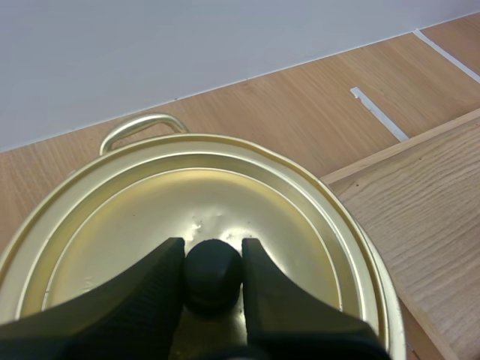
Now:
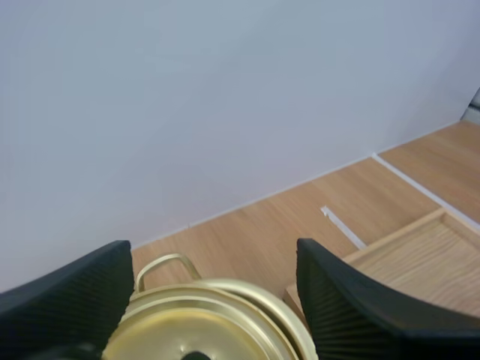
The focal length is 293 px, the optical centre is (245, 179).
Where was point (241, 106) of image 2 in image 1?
out of view
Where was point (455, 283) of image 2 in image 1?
out of view
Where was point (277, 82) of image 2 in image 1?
out of view
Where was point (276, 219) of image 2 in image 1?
[293, 98]
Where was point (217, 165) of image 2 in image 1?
out of view
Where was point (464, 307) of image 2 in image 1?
out of view
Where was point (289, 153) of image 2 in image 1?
out of view
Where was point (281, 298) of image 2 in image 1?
hidden
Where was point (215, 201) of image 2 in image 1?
[214, 63]
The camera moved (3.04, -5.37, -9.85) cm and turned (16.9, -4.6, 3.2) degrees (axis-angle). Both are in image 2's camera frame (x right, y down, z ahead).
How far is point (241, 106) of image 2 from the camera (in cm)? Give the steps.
In image 1: out of view, so can't triangulate
Depth: about 31.8 cm
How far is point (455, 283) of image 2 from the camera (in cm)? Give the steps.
In image 1: out of view, so can't triangulate
Depth: about 33.1 cm
